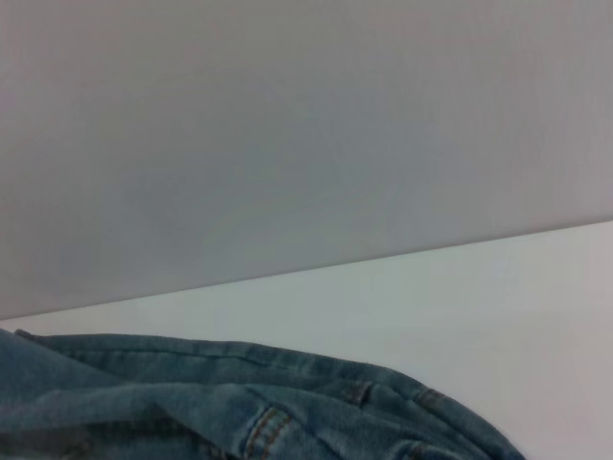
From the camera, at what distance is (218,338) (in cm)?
41.3

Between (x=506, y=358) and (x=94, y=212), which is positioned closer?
(x=506, y=358)

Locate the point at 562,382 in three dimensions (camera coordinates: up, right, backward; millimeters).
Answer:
(-70, 117, -269)

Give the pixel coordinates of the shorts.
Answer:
[192, 405]

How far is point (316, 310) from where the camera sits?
392mm

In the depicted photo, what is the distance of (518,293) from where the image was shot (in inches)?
12.86

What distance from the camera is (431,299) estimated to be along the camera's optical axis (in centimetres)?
35.3

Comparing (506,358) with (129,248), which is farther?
(129,248)

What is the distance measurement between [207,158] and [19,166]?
16.1 centimetres

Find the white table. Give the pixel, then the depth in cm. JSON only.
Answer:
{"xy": [461, 299], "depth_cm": 34.2}

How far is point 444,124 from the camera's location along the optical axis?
33.7 cm

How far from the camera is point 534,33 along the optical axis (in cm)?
29.4

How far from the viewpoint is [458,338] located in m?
0.32

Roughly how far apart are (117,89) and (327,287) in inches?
7.55

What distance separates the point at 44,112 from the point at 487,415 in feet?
1.13

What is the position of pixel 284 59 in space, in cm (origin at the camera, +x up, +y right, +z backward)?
(9.8, -1.3, -33.9)

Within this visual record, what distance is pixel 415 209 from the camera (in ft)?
1.24

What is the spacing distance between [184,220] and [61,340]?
0.537 feet

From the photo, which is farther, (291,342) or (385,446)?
(291,342)
